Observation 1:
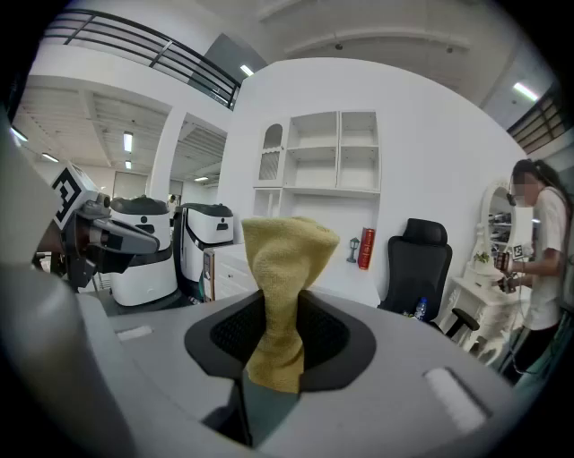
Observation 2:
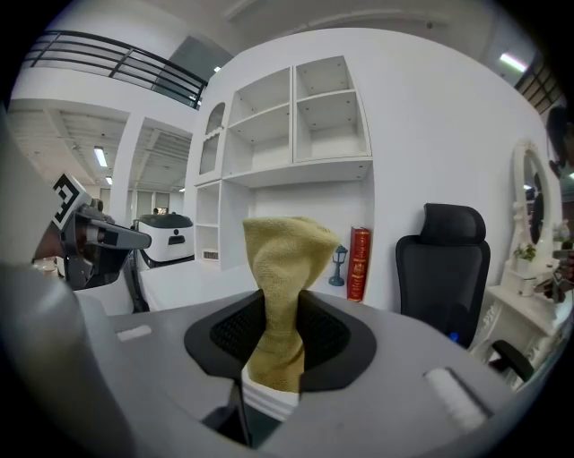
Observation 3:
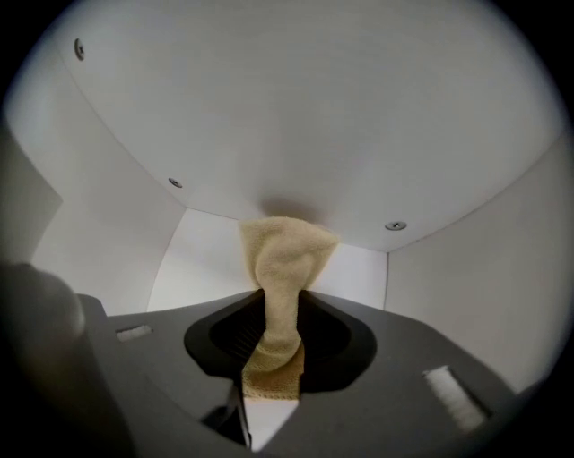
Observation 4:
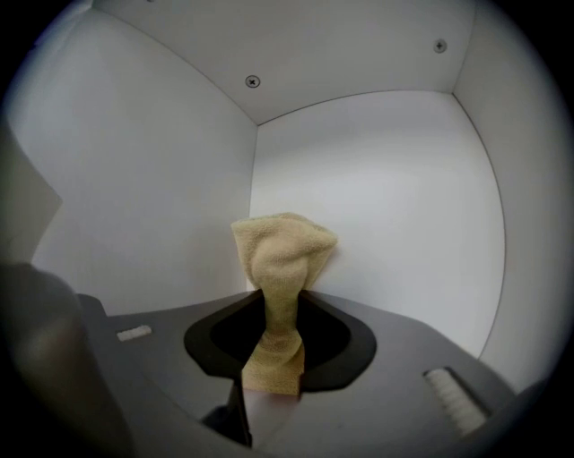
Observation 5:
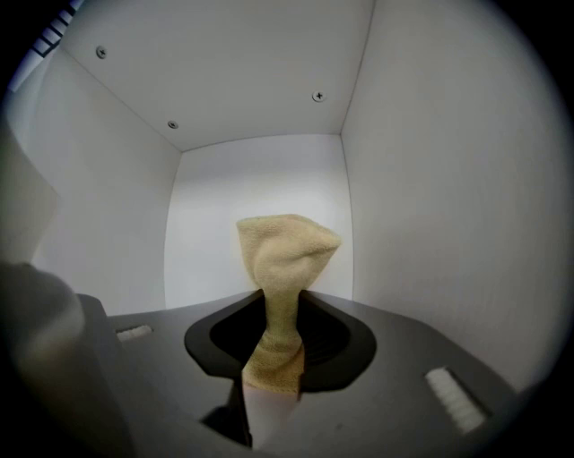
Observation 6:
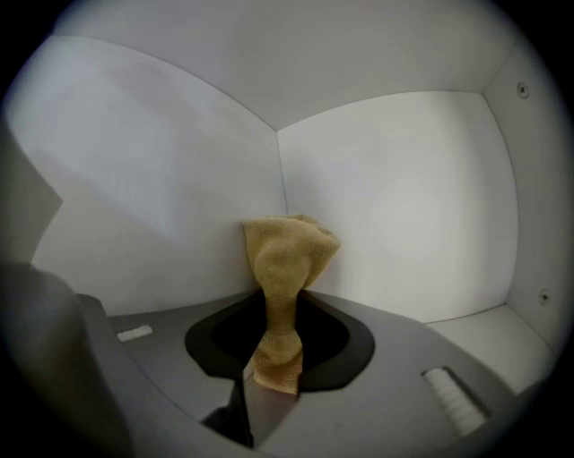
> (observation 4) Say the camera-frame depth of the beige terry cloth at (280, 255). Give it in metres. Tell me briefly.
Estimated at 0.093 m.
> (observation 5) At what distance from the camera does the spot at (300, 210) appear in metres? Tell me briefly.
Looks like 0.146 m.
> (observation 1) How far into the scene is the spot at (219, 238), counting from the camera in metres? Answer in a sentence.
That's 1.373 m.
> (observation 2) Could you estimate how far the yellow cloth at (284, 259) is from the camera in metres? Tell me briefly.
0.096 m, roughly.
